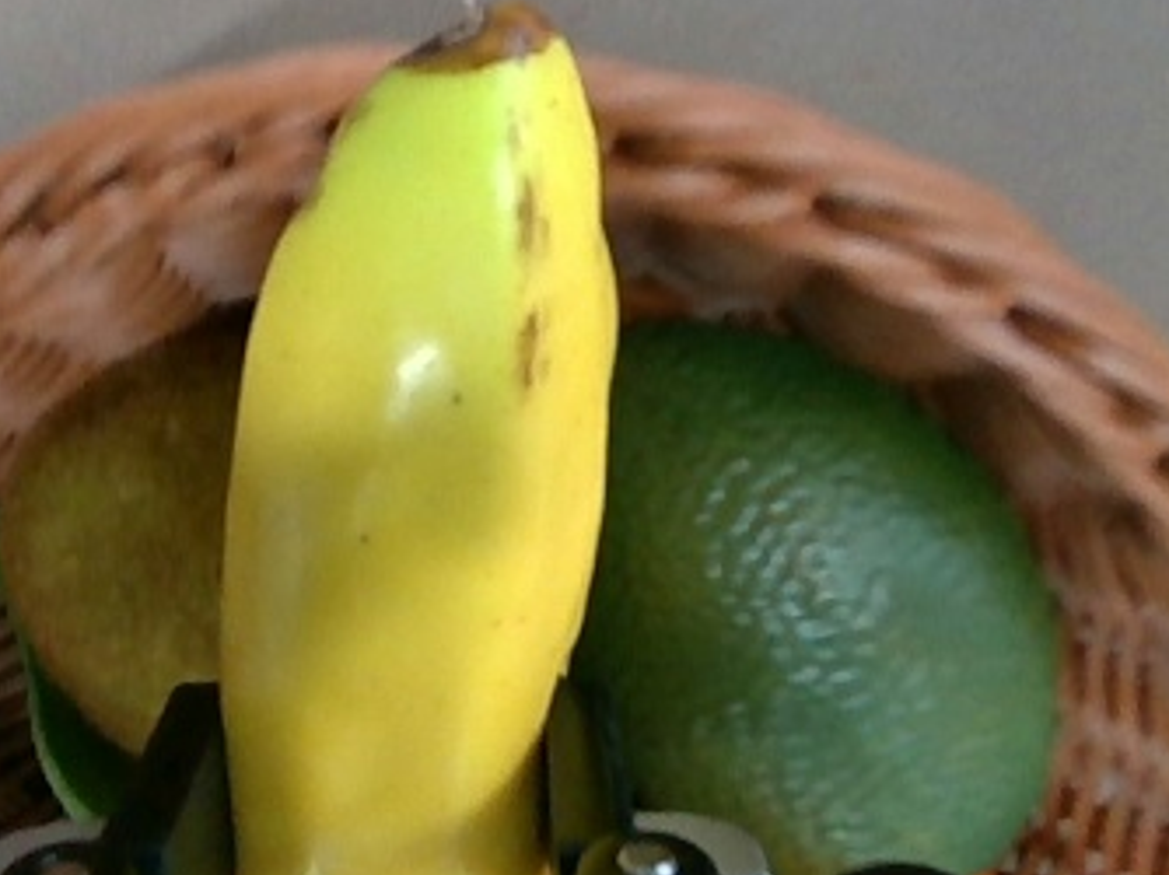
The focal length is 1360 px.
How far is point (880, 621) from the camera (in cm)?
16.4
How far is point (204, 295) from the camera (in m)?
0.18
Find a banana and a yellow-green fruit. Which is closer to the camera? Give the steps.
Banana: at (435, 323), depth ≈ 12.8 cm
Yellow-green fruit: at (113, 495), depth ≈ 17.6 cm
Depths: 12.8 < 17.6
Closer to the camera: banana
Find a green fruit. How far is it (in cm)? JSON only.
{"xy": [824, 621], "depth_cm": 16.3}
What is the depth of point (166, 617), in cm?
17.3
